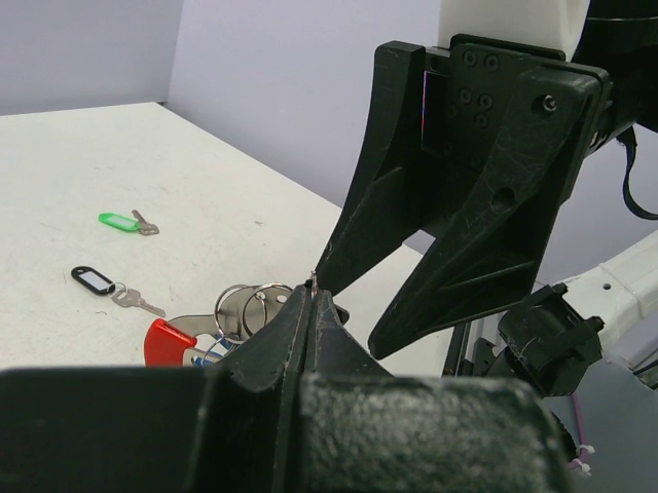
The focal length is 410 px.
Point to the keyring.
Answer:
(247, 305)

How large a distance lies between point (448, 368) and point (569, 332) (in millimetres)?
161

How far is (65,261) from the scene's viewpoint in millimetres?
407

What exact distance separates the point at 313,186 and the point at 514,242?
645 mm

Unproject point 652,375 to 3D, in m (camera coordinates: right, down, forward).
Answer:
(0.520, 0.199, 0.639)

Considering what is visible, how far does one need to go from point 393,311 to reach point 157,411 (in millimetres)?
139

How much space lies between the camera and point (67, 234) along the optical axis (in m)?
0.436

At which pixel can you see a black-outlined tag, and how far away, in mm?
(93, 277), 399 mm

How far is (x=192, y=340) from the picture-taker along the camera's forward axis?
167 mm

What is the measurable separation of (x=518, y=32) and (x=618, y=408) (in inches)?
24.08

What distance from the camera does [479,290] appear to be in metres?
0.184

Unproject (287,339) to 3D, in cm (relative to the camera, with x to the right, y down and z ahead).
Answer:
(-0.9, 2.1, 9.5)

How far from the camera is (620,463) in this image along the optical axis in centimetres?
47.2

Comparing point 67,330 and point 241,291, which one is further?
point 67,330

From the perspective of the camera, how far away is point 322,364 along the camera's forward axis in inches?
3.14

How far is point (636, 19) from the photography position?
0.174 meters

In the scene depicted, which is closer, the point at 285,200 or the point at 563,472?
the point at 563,472

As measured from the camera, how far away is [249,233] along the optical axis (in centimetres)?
56.7

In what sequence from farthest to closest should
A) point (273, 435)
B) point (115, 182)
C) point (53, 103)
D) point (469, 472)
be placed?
point (53, 103), point (115, 182), point (273, 435), point (469, 472)
